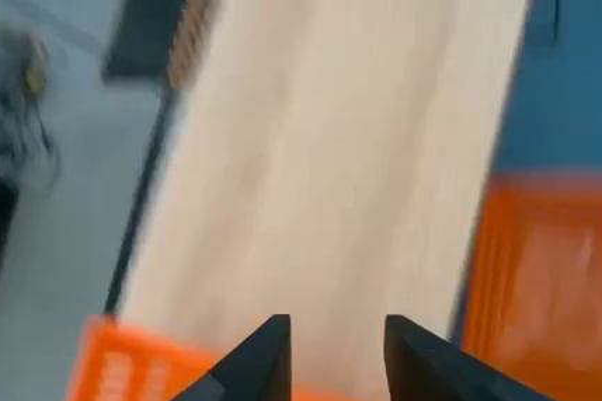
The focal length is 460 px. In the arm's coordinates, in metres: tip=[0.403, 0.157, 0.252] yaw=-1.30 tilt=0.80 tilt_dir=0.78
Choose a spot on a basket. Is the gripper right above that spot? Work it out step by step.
Basket: at (585, 307)
Going straight down, the gripper lands at: (442, 372)
Error right in the picture ≈ 0.076 m
Error up in the picture ≈ 0.049 m
Picture right, in the arm's axes = (cos(yaw), sin(yaw)) = (cos(-1.30), sin(-1.30)) = (0.267, -0.964)
Picture up, in the arm's axes = (-sin(yaw), cos(yaw)) = (0.964, 0.267)
Move = error right × picture right + error up × picture up = 0.076 × (0.267, -0.964) + 0.049 × (0.964, 0.267) = (0.068, -0.060) m
Goal = tip + move = (0.403, 0.157) + (0.068, -0.060) = (0.471, 0.097) m
Length of the move = √(0.068² + (-0.060)²) = 0.091 m
Lined up (within 0.02 m)? 0.091 ≥ 0.02, so no
